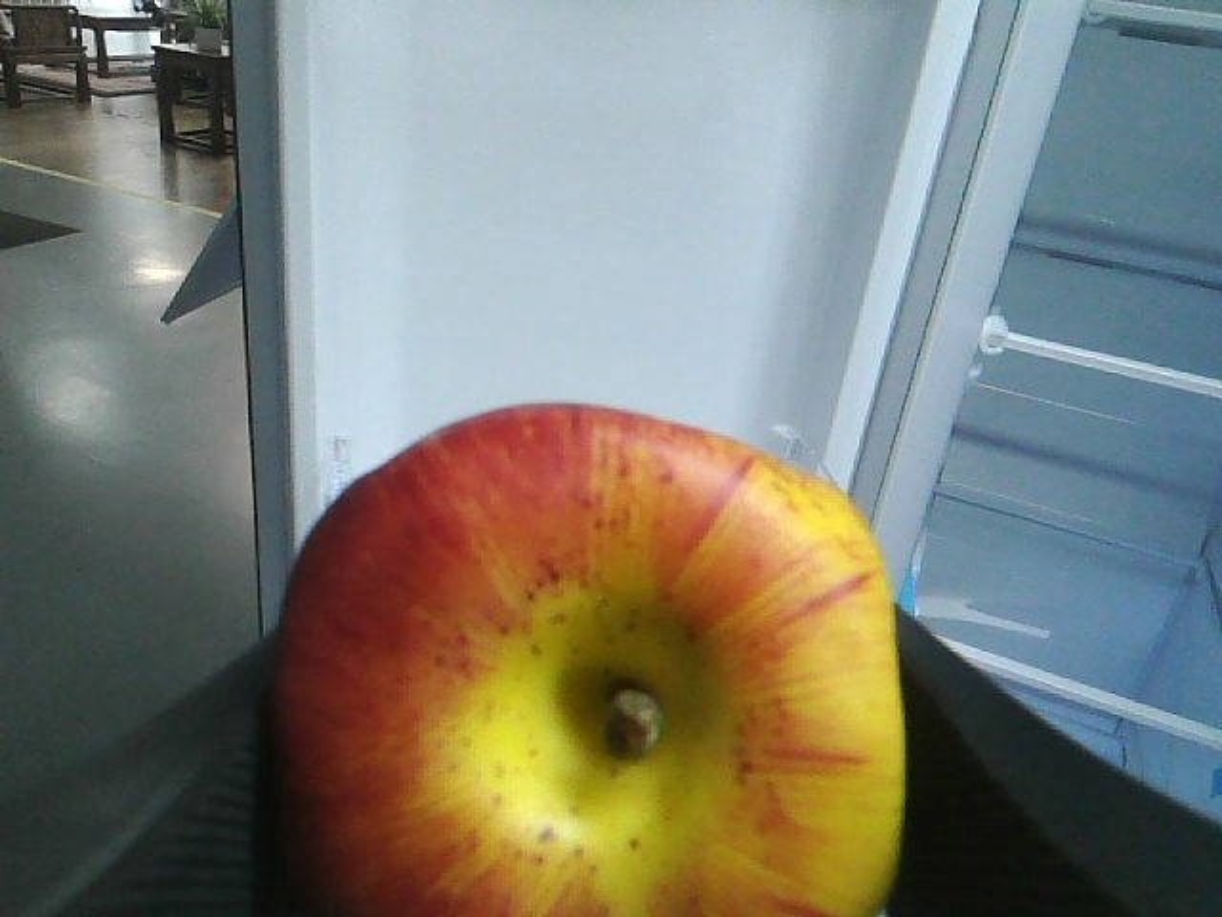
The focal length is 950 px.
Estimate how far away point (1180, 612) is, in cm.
106.4
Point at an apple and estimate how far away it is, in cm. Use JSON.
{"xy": [594, 669], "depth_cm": 8.9}
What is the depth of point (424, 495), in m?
0.089
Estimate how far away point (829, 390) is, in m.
0.533
